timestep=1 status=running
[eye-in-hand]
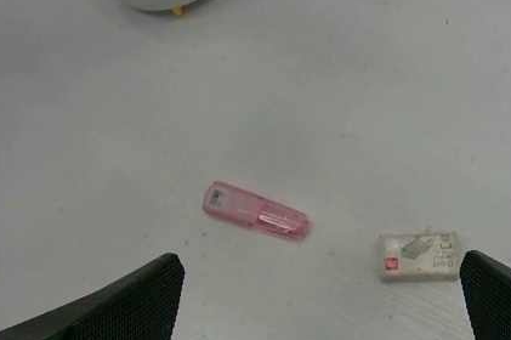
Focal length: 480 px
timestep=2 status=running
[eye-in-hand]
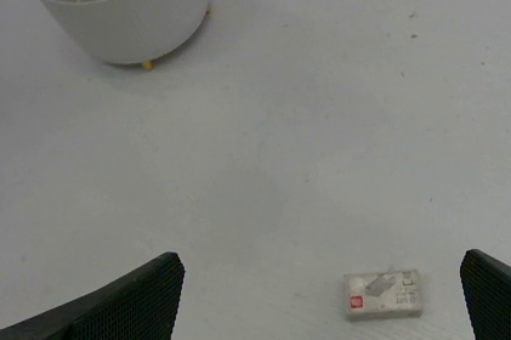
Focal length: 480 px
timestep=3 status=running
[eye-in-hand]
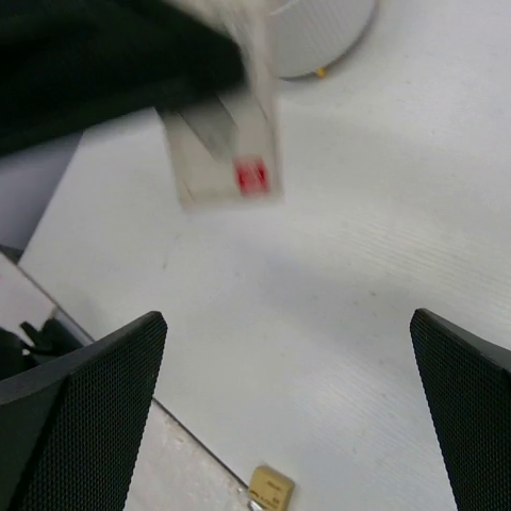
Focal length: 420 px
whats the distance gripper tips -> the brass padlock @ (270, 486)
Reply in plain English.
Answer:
About 23.3 cm from the brass padlock @ (270, 486).
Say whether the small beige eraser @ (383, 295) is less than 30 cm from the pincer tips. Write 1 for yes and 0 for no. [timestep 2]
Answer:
1
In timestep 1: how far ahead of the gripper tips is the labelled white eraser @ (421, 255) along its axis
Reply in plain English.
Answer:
Approximately 9.6 cm.
